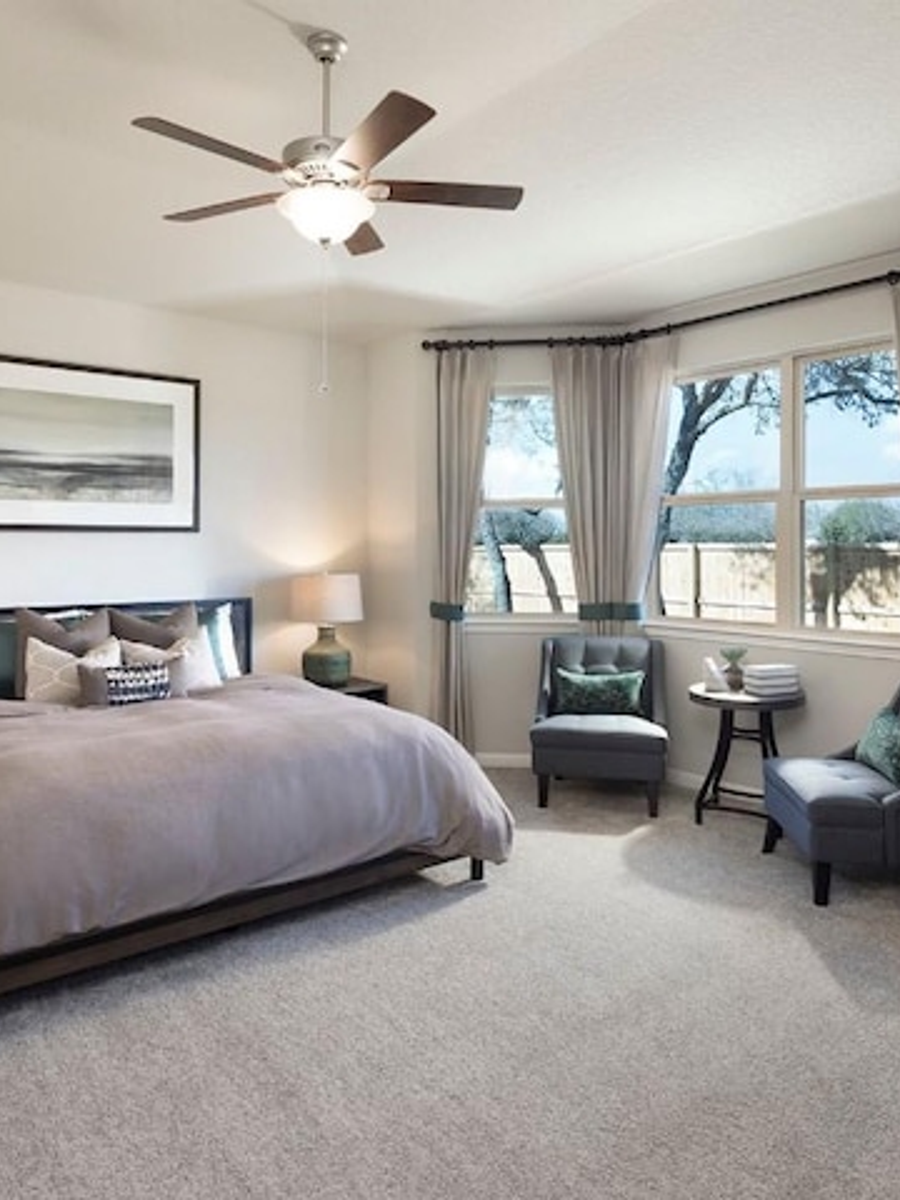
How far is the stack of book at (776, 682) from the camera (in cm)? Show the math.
Edges: (742, 682), (801, 680)
Physical size ≈ 30.4 cm
Apparent size = √((801 − 742)² + (682 − 680)²) = 59 px
Focal length ≈ 870 px
Distance = focal length × physical size / apparent size = 870 × 30.4 / 59 = 448.3 cm
